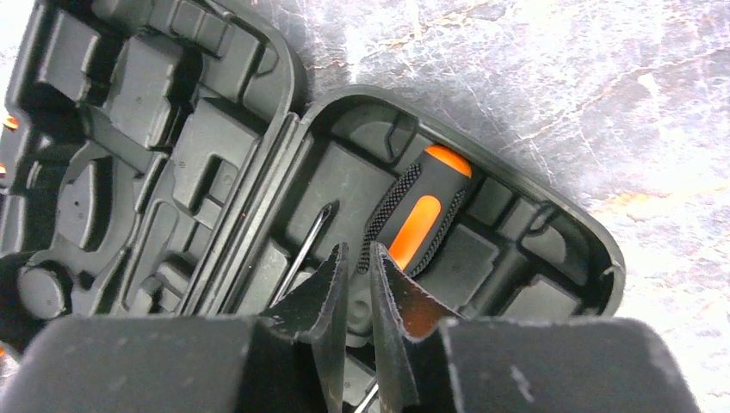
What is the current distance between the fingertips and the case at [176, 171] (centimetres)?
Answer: The case at [176, 171] is 10.7 centimetres away.
